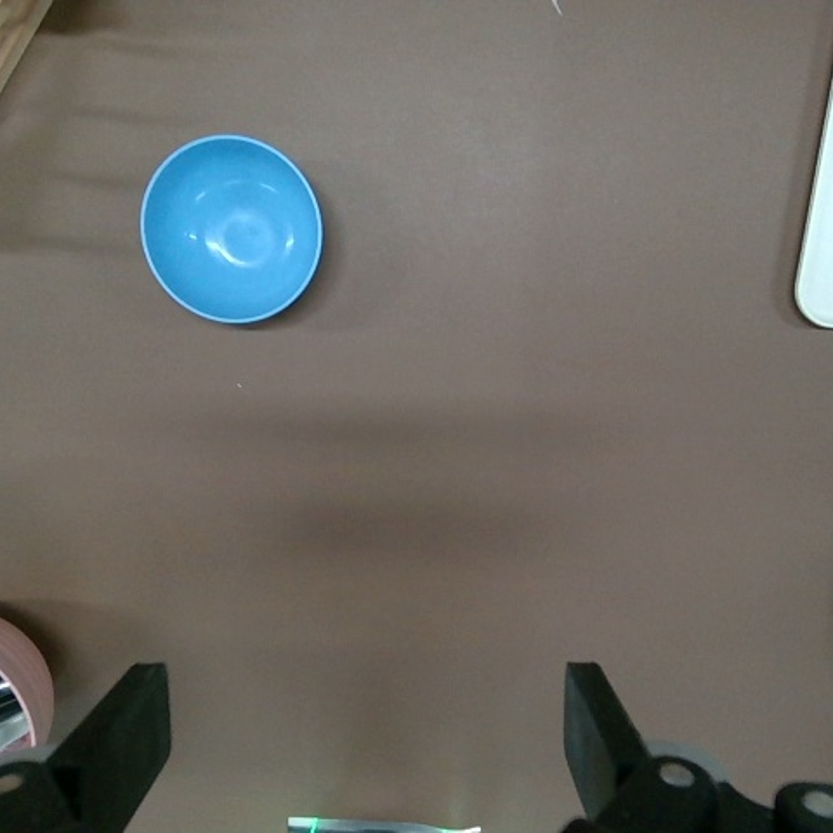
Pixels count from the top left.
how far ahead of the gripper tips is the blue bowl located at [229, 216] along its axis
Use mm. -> ~379 millimeters.
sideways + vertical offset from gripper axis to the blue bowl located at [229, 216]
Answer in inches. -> Left 5.2 inches, up 7.6 inches.
